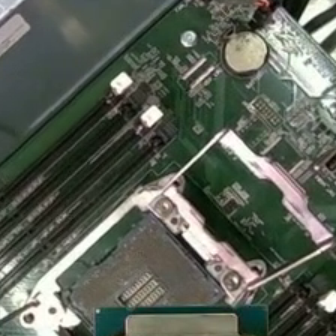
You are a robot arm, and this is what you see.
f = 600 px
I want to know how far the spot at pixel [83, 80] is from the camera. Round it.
That's 0.28 m.
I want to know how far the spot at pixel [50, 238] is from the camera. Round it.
That's 0.28 m.
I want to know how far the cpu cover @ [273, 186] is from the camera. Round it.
That's 0.28 m.
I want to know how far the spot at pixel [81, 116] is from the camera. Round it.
That's 0.28 m.
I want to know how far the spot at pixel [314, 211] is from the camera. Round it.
That's 0.28 m.
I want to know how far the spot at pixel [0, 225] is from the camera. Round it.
That's 0.28 m.
